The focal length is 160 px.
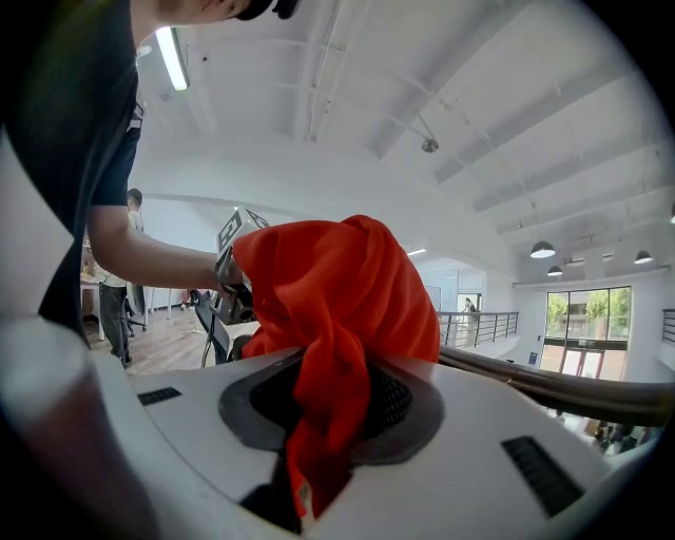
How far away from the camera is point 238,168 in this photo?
6.325 ft

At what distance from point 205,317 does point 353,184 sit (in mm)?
2665

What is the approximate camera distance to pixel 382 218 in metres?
2.593

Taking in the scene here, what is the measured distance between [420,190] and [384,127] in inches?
57.88

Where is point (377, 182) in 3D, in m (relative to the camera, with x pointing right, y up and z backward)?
(0.726, 1.538, -2.579)

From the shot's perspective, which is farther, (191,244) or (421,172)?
(191,244)

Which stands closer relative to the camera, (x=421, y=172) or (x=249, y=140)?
(x=249, y=140)

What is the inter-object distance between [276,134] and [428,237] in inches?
131.20

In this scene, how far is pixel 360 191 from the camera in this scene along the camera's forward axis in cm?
248.3

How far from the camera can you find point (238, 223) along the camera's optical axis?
0.177 metres

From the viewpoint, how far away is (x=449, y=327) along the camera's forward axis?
2811 millimetres

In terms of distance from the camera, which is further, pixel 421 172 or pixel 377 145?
pixel 421 172

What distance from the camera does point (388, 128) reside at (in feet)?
6.400

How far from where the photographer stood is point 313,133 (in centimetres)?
197.5

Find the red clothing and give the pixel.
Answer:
[332, 328]

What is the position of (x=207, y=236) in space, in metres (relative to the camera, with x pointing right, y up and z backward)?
(-4.296, 1.093, -4.410)

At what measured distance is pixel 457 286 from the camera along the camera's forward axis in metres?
4.615

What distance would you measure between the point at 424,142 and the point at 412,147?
103.1 centimetres
